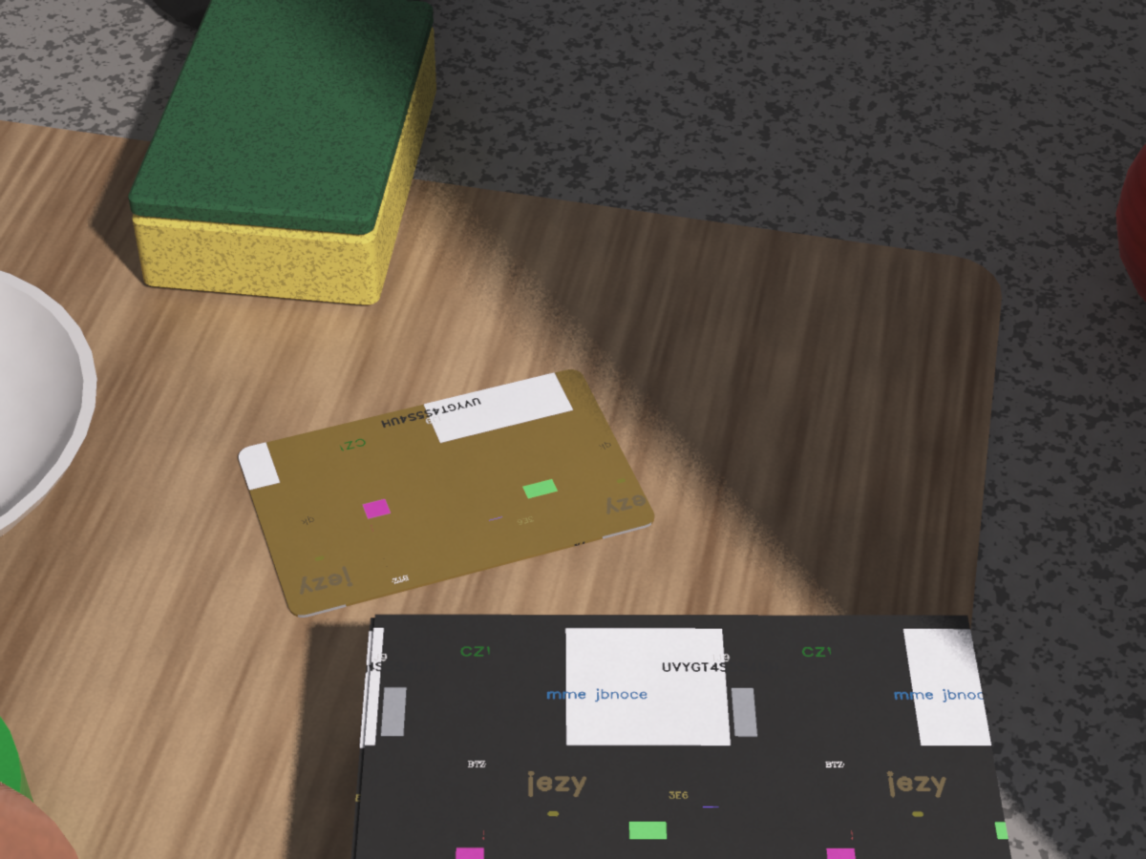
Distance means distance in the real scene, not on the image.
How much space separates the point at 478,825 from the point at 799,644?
0.248 feet

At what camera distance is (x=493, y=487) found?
475 mm

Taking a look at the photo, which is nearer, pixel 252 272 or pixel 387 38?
pixel 252 272

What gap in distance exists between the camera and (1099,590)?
1.499ft

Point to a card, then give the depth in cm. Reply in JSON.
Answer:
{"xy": [440, 492], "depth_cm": 47.3}

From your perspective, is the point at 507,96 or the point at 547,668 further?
the point at 507,96

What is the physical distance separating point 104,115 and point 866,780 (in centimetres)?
30.7

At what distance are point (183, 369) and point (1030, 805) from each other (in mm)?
226

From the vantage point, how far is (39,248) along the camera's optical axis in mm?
533

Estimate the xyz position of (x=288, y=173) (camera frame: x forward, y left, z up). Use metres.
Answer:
(0.508, 0.071, 0.064)

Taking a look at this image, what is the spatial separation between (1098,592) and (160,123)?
0.848ft

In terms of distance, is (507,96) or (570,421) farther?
(507,96)

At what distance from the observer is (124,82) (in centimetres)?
58.5

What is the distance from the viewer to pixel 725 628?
0.41m

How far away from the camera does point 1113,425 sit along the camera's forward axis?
1.618 feet

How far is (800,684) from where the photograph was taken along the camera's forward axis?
0.40 m

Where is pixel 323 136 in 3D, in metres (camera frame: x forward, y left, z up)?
(0.518, 0.063, 0.074)

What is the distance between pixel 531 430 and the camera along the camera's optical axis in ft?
1.60
